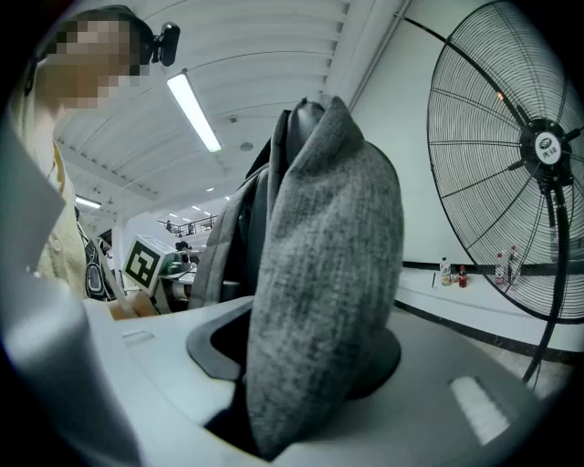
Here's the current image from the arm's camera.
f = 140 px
[request] Give an estimate of the distance between pixel x=409, y=245 and pixel x=191, y=229. Answer in centimeters.
[reply] 506
[request] what's the real distance pixel x=208, y=151 to pixel x=286, y=102
Answer in centimeters.
[reply] 158
[request] Quick one: depth of pixel x=416, y=243 in centimeters?
[reply] 113
[request] Quick one: pixel x=191, y=229 nearer the lens than pixel x=286, y=102? Yes or no?
[reply] No
[request] Of pixel x=208, y=151 and pixel x=409, y=245, which one is farther from the camera?
[reply] pixel x=208, y=151
[request] Depth estimate for pixel x=228, y=156, please. Answer in centimeters.
[reply] 237
[request] How far from the camera would you say pixel x=255, y=150 is in centimeters?
[reply] 246
[request] Roughly how far is pixel x=228, y=156 from pixel x=255, y=150 in the actual scene in centimeters?
[reply] 55
